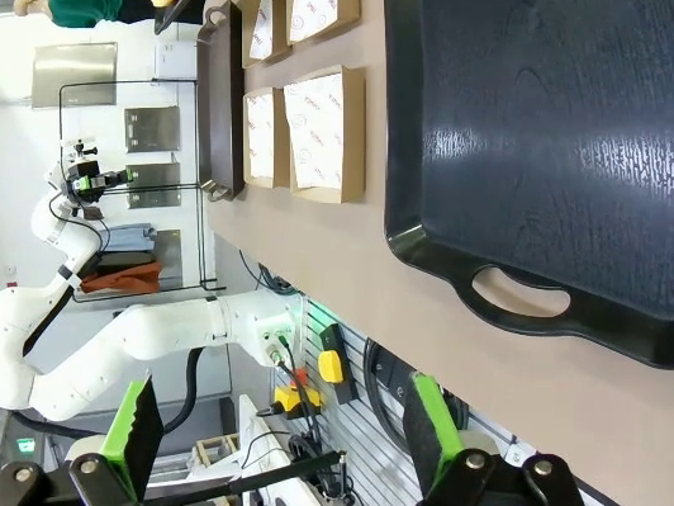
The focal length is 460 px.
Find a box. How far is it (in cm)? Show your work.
Location: (327, 122)
Endpoints: (323, 70), (329, 202)
Span in the image = sqrt((329 - 323)^2 + (202 - 70)^2) = 132 px
True span ≈ 14.8 cm
Distance from the camera = focal length * true span / span in the image = 460 * 14.8 / 132 = 51.6 cm
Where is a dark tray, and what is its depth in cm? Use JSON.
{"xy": [217, 66], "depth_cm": 92.7}
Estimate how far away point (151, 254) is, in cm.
437.0
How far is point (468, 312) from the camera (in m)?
0.340
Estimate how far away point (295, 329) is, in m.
1.011
